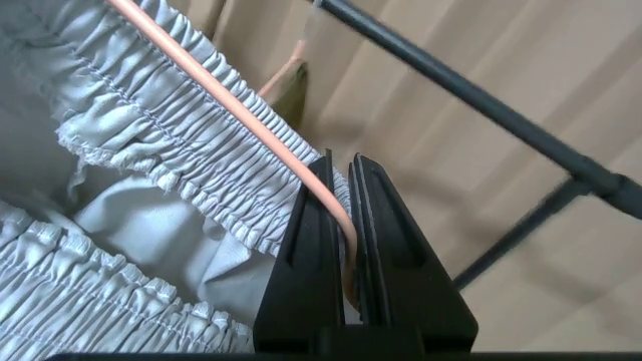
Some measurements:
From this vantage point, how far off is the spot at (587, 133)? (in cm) Approximately 54.6 cm
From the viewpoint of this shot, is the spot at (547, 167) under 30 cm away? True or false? False
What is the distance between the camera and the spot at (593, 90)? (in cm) Approximately 51.1 cm
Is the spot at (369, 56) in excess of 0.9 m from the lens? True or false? False
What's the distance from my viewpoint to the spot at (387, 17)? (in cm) Approximately 53.0 cm
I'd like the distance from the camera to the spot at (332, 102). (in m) Approximately 0.626 m
